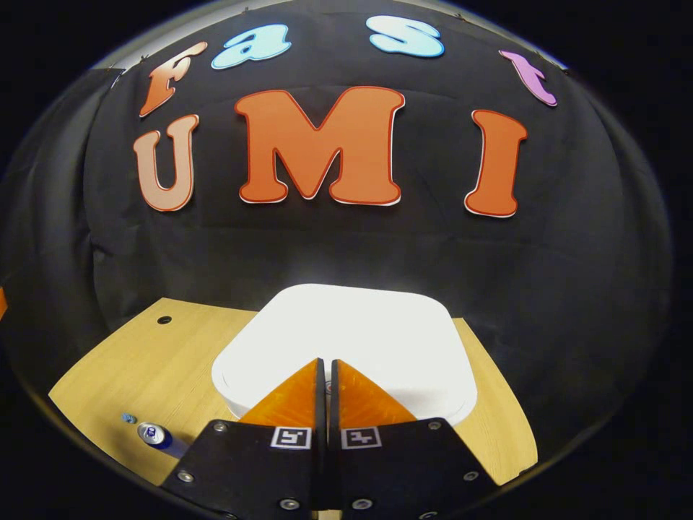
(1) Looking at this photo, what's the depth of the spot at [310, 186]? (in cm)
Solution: Around 44.7 centimetres
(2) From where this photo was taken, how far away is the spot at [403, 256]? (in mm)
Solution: Around 499 millimetres
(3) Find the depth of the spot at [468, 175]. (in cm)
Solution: Around 39.4 centimetres
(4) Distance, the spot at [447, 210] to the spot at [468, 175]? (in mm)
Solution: Around 97 millimetres
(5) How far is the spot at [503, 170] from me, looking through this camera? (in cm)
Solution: Around 36.8 centimetres
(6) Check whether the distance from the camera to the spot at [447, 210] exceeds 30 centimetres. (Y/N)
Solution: Y
